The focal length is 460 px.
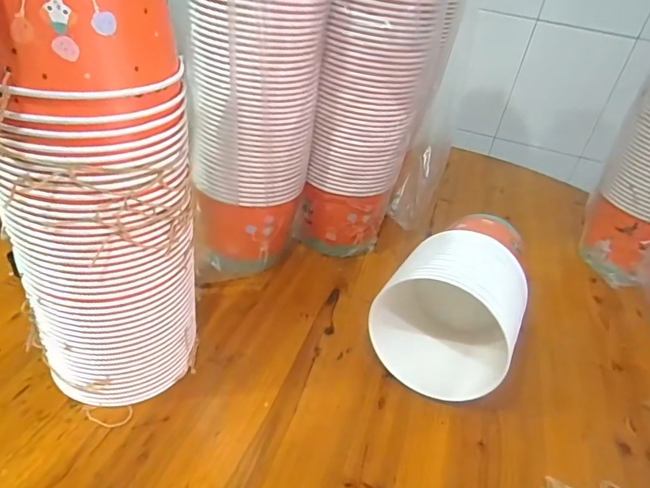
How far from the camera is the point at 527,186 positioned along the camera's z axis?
1.095 m

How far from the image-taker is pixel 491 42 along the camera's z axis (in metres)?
1.194

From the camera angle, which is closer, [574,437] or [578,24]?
[574,437]

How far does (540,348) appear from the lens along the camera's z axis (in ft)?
2.161

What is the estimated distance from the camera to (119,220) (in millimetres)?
379

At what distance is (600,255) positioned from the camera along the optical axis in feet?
2.711

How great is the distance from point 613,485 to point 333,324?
0.374 m

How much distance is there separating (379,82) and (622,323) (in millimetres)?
548

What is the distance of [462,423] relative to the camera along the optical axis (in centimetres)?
55.0

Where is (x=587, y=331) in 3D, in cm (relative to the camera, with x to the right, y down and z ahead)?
(40.9, 13.6, 71.5)

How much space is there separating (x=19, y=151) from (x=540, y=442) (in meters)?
0.602

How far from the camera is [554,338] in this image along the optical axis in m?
0.681

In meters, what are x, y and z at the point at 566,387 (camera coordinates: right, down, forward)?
(0.319, 0.189, 0.606)

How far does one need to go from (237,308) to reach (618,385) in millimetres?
536

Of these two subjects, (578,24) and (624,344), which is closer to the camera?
(624,344)

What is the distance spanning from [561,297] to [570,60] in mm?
759

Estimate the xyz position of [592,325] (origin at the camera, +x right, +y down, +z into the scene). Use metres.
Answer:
(0.425, 0.129, 0.727)

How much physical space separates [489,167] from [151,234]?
3.233 ft

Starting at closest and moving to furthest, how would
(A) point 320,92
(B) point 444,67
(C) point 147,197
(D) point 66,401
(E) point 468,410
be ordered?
(C) point 147,197
(D) point 66,401
(E) point 468,410
(A) point 320,92
(B) point 444,67

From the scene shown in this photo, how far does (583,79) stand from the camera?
3.978 feet

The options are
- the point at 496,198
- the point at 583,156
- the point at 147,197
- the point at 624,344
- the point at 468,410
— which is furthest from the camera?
the point at 583,156

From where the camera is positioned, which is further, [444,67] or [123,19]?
[444,67]

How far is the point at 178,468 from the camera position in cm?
46.5
